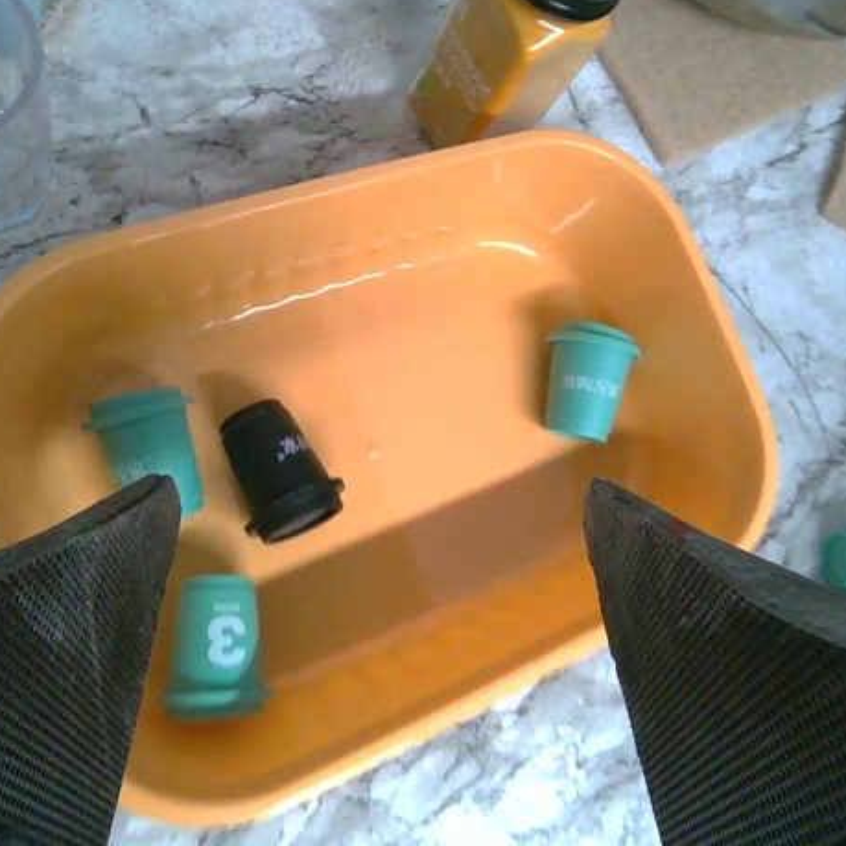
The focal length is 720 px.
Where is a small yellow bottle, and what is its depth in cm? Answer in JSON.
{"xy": [528, 21], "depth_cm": 23.3}
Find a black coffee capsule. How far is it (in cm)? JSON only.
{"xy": [290, 494], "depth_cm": 23.1}
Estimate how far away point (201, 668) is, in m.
0.218
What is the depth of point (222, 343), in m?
0.266
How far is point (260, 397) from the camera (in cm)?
26.7
